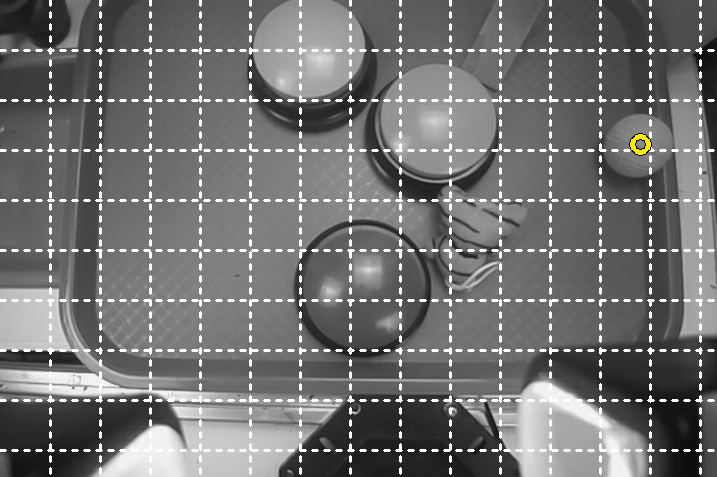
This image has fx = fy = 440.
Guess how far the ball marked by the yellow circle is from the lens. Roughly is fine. roughly 0.27m
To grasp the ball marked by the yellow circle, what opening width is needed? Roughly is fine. roughly 0.04m
